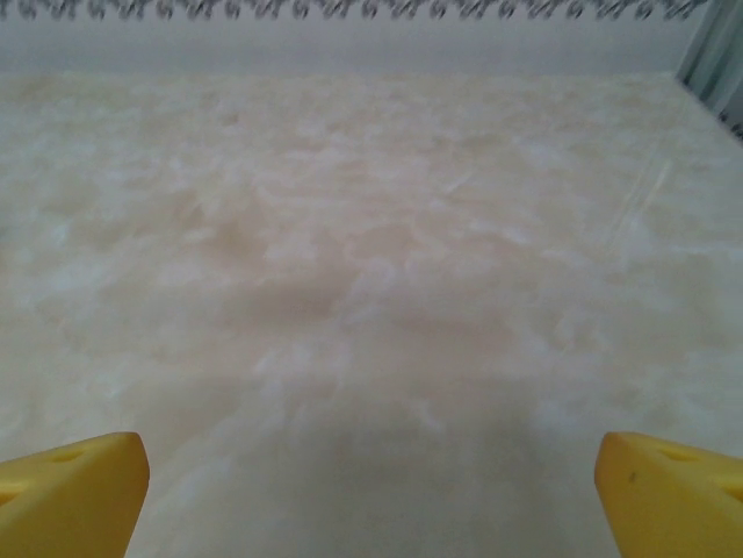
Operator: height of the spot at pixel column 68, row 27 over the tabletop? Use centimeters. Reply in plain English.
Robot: Its height is 2.7 cm.
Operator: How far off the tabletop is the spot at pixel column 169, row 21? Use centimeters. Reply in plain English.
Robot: Its height is 3.1 cm.
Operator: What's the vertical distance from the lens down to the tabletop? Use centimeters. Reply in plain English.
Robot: The camera is at 16.9 cm.
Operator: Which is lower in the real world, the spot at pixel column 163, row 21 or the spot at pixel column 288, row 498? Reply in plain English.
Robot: It's the spot at pixel column 288, row 498.
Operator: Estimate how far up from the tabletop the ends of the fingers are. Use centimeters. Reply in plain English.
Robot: The tips are 7.6 cm up.
